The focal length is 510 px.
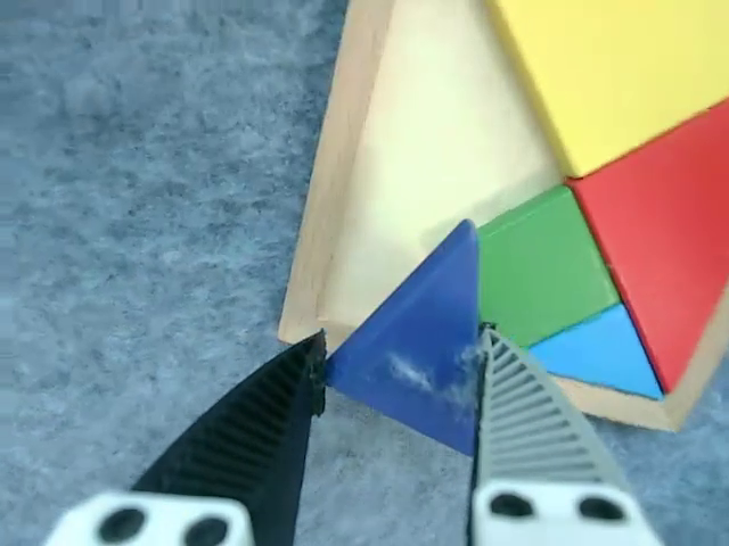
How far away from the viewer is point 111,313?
0.486ft

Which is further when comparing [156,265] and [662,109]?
[156,265]

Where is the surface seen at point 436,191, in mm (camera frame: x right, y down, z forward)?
(19, -21, 135)

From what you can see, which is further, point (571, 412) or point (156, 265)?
point (156, 265)

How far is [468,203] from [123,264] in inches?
3.78

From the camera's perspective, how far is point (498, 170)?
13.3 centimetres

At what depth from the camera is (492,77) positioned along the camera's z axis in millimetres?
126

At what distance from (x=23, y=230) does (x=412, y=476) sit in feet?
0.45

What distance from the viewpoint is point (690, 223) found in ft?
0.43

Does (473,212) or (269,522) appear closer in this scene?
(269,522)

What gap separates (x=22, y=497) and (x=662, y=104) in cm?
22.1

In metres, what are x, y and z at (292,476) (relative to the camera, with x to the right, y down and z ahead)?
(-0.014, 0.039, 0.099)

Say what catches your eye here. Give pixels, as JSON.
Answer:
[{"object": "dark blue triangle", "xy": [422, 331]}]

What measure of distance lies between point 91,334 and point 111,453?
41mm

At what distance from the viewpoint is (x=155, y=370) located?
0.505 ft

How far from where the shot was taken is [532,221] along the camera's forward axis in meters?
0.13

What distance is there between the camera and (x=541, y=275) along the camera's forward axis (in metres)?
0.14

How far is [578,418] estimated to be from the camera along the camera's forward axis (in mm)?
93
